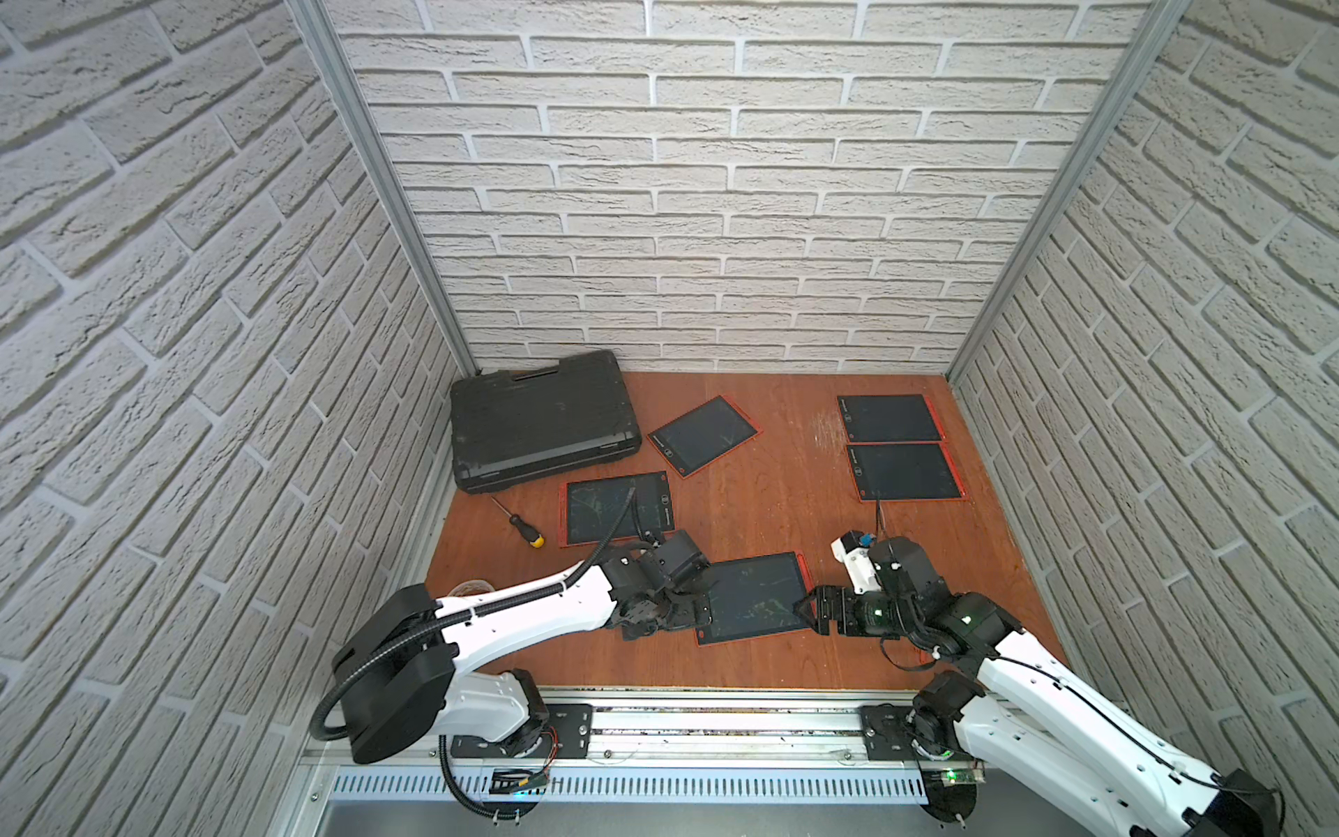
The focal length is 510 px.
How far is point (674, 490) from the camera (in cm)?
102.1
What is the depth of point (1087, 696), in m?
0.491
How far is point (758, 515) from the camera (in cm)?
99.0
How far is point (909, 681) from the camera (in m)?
0.831
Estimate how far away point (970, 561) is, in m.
0.942
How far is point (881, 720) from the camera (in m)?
0.763
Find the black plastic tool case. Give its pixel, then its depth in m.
(569, 416), 1.057 m
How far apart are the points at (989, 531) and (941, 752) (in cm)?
45.2
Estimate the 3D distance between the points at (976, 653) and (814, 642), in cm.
34.2
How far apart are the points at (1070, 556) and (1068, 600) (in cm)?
8.2
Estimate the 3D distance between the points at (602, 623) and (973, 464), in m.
0.874
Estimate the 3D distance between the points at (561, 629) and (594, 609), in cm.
3.8
